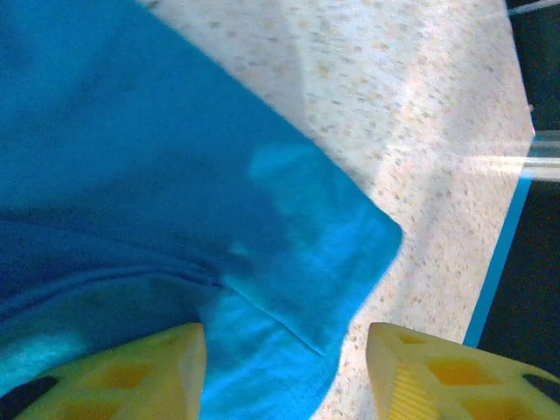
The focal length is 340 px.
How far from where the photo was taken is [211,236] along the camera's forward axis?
96mm

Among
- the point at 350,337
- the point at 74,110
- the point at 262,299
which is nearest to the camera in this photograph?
the point at 74,110

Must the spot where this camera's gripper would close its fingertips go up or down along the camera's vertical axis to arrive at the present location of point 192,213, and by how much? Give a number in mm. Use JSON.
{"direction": "up", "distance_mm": 35}

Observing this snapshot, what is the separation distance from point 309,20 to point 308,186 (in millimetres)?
60

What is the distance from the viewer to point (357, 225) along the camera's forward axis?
12.3 cm

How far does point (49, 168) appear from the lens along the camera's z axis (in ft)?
0.23

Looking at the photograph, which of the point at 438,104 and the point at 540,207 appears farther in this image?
the point at 540,207

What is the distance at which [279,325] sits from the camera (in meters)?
0.11

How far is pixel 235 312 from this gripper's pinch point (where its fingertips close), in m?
0.02

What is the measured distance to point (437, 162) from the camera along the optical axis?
7.94 inches

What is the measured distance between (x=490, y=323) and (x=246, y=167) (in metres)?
0.35

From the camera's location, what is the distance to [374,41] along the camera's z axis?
0.14 meters

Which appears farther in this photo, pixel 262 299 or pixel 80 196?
pixel 262 299

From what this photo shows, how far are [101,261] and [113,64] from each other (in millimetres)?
44

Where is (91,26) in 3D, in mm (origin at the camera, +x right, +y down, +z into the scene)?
(-40, -39, 72)

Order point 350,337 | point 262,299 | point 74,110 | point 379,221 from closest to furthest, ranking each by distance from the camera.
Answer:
point 74,110, point 262,299, point 379,221, point 350,337

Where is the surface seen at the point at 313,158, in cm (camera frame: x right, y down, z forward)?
(1.0, -1.8, 11.1)

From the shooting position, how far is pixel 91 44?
0.236 ft

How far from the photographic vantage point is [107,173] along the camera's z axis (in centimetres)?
7.8

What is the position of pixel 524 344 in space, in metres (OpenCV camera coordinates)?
(0.227, 0.122, 0.317)

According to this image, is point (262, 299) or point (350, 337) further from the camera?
point (350, 337)

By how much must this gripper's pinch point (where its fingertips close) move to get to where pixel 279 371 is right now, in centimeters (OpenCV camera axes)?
(-0.2, 1.8, 2.1)

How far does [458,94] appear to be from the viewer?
205mm

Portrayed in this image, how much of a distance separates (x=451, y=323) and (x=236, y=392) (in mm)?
207

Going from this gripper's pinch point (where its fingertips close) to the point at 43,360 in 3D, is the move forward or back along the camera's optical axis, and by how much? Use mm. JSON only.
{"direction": "back", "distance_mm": 21}

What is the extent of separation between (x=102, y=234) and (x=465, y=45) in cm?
22.2

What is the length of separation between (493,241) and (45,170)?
0.32 metres
